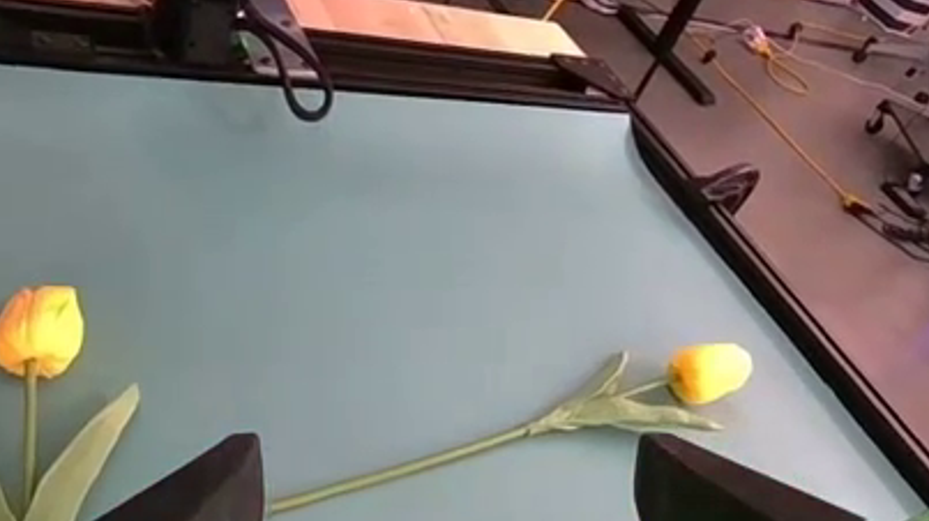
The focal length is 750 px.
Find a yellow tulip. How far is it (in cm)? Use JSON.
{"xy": [708, 367], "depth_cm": 43.4}
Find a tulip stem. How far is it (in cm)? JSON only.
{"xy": [365, 482], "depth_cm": 34.3}
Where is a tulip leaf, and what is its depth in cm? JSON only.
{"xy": [63, 489], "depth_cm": 27.5}
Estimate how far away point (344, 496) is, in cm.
33.6
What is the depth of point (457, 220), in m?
0.495
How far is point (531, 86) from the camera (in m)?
0.649
